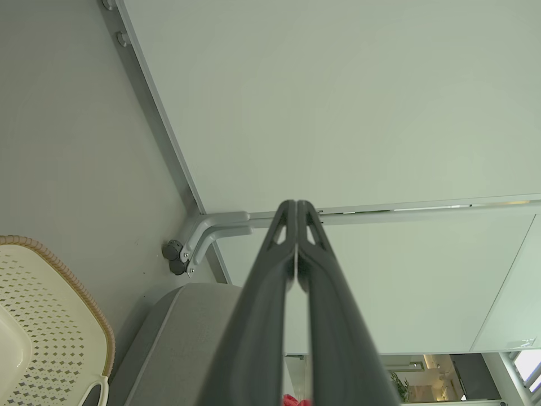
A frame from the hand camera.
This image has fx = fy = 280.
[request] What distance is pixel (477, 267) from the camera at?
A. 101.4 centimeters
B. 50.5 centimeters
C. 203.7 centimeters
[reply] A
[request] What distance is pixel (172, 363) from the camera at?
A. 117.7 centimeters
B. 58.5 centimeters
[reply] B
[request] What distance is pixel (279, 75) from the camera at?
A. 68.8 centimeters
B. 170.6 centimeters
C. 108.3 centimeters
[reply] A
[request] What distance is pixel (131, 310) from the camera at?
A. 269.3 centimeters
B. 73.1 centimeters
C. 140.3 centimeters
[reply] B
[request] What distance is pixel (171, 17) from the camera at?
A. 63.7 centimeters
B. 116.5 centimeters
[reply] A
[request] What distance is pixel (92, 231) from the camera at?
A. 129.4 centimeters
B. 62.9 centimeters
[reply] B
